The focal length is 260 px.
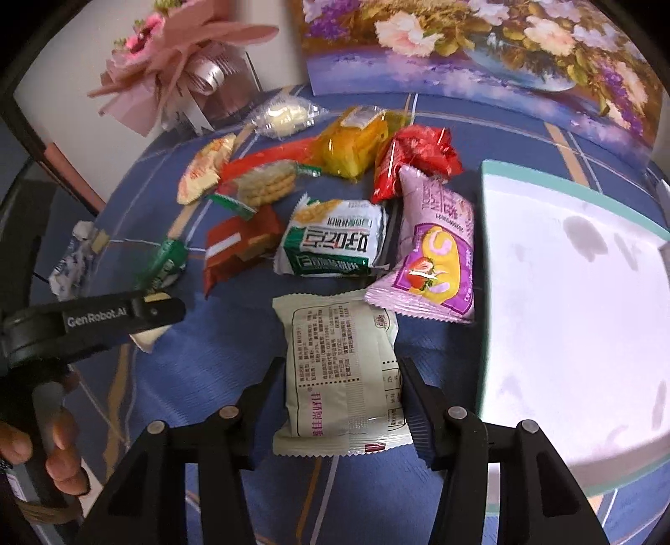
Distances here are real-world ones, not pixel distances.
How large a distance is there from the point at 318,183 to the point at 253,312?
0.424ft

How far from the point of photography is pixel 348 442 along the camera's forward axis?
0.315 feet

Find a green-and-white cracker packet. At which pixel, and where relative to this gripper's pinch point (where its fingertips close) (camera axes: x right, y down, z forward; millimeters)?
(335, 243), offset (-4, -68, 26)

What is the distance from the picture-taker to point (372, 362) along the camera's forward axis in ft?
0.35

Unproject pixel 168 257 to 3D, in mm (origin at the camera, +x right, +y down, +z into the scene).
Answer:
(-153, -33, 193)

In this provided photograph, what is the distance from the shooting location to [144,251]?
0.819 ft

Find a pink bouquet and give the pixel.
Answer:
[180, 63]

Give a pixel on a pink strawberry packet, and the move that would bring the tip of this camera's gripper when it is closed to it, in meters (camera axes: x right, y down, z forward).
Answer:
(431, 260), offset (0.044, -0.053, -0.010)

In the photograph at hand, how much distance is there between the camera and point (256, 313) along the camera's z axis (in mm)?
179

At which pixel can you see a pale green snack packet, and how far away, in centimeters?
[339, 373], 10.6 centimeters

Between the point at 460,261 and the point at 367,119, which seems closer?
the point at 460,261

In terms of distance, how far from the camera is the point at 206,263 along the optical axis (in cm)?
18.0

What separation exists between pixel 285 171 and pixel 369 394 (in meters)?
0.17

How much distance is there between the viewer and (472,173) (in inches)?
7.56

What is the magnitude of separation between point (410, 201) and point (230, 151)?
0.25 m

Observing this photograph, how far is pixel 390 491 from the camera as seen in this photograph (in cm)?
11.5

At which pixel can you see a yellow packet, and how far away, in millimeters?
[356, 142], 183 millimeters

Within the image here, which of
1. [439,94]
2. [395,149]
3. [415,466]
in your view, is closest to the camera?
[415,466]

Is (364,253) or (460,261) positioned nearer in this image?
(460,261)

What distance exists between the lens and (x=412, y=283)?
11.9cm

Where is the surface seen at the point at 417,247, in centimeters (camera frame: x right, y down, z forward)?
(3.9, -2.3, 12.4)

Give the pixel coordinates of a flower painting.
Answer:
(482, 55)

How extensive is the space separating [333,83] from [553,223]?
0.35 m
